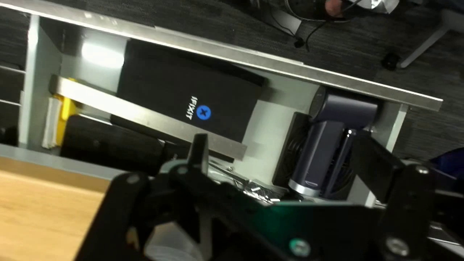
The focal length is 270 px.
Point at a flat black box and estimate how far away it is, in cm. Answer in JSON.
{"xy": [163, 72], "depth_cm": 40.4}
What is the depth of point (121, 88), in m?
0.409
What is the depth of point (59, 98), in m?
0.419
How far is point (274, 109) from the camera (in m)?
0.442
